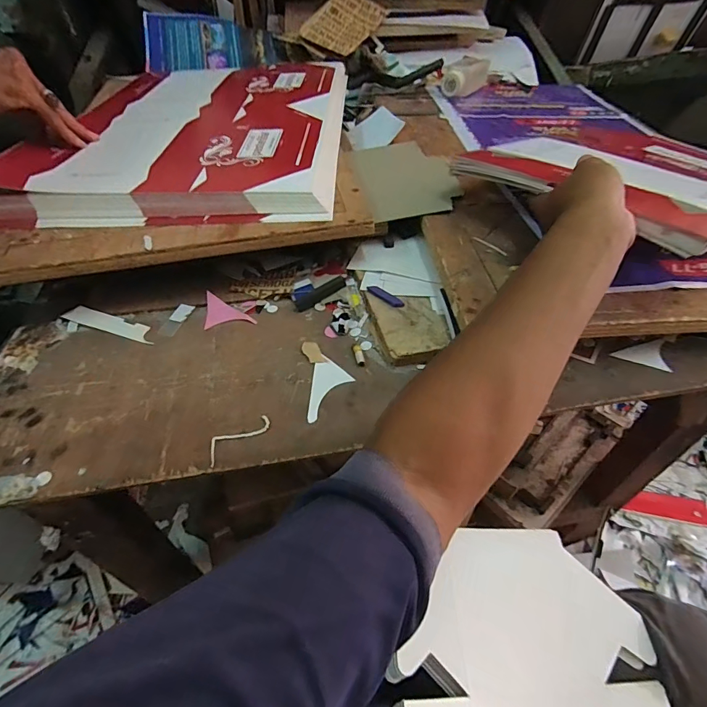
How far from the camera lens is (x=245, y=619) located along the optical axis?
159mm

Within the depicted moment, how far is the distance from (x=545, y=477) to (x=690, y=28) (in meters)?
1.429

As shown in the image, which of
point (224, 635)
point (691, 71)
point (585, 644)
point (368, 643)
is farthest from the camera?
point (691, 71)

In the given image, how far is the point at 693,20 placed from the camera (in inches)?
46.66

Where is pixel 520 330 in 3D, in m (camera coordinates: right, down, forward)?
(0.118, -0.016, 0.288)

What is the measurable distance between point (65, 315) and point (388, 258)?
0.365 meters

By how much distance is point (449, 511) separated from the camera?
265 millimetres

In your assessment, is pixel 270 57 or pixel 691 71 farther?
pixel 270 57

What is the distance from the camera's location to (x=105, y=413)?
0.360m

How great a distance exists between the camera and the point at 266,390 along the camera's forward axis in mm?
377

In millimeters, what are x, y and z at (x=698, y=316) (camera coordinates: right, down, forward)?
(309, -33, 365)

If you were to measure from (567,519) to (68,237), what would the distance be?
2.968 feet

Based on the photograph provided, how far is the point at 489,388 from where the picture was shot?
27.2cm

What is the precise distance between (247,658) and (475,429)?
0.585 ft

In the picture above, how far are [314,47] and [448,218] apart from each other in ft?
2.067

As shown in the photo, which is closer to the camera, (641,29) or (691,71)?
(691,71)

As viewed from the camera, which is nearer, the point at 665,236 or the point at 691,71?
the point at 665,236

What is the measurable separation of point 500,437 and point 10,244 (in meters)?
0.510

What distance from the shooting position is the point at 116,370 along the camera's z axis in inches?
15.58

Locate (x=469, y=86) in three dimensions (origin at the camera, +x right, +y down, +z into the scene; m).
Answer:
(0.224, -0.515, 0.787)

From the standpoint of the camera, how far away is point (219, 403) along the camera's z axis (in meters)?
0.367

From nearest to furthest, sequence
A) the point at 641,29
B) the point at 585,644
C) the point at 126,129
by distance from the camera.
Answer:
the point at 585,644 → the point at 126,129 → the point at 641,29

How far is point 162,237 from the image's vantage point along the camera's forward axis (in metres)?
0.430
